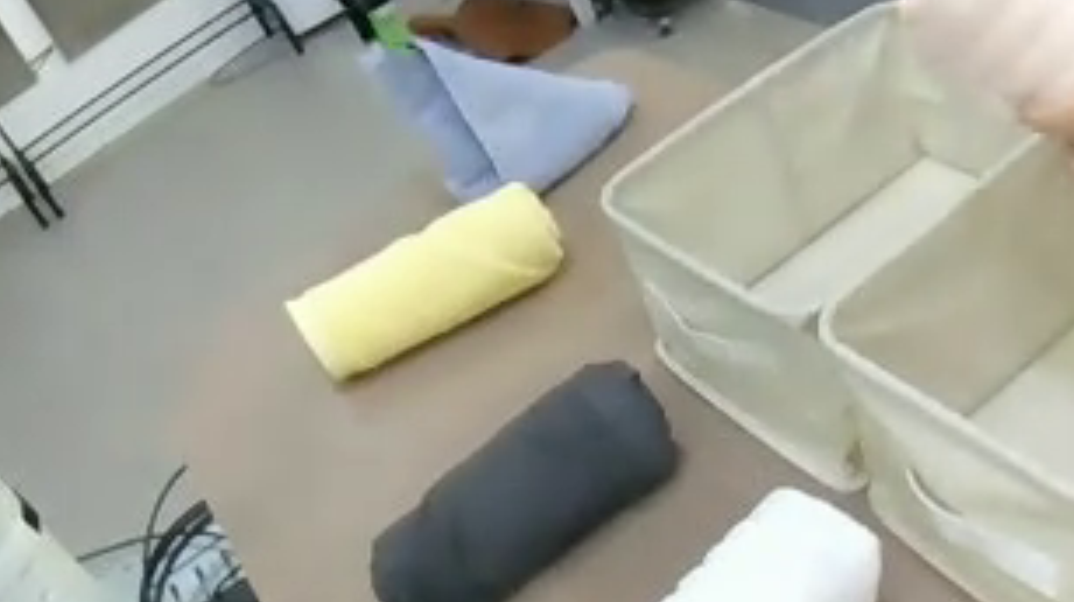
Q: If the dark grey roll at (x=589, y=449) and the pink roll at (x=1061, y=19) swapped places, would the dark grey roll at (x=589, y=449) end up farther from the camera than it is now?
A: no
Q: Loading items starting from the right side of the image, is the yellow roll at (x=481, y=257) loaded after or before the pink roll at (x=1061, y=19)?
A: after
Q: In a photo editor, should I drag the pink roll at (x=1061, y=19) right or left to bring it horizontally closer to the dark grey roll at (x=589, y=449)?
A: left
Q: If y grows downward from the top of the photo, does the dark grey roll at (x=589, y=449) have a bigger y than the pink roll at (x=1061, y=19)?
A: yes
